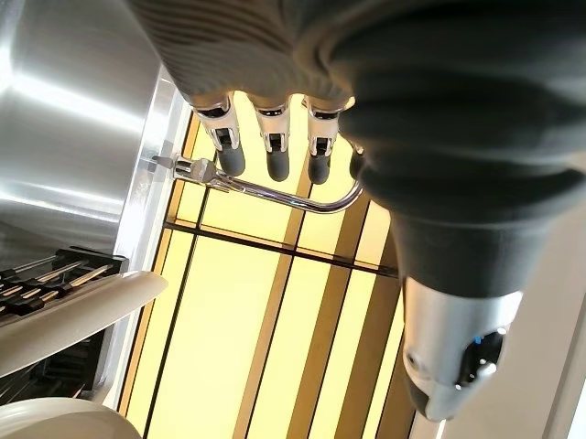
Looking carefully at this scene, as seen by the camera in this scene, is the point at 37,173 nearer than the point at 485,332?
No

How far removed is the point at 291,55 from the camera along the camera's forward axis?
68mm

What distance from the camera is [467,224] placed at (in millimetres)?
62

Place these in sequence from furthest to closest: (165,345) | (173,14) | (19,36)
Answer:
(165,345) > (19,36) > (173,14)

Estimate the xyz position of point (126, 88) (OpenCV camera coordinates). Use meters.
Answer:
(-0.267, -0.231, 0.446)

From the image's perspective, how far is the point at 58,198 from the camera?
43.5 centimetres

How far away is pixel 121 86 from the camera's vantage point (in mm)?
443

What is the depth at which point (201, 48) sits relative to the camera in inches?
2.91

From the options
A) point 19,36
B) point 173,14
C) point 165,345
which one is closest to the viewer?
point 173,14

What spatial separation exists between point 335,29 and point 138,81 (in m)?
0.52

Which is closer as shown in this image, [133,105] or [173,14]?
[173,14]

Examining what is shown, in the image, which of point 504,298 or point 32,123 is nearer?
point 504,298

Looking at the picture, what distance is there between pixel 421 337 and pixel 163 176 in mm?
515

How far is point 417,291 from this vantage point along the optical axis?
0.08 metres

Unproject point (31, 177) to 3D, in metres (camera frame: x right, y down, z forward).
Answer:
(-0.391, -0.087, 0.419)

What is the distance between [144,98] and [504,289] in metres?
0.54

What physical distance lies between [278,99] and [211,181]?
46.2 cm

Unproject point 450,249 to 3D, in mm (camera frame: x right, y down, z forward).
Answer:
(35, 3, 67)

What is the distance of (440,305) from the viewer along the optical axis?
75 millimetres

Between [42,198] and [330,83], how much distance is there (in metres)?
0.52

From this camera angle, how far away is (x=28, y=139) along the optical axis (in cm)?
41.1

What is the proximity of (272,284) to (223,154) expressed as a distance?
2.198 ft

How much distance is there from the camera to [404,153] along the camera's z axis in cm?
6.1
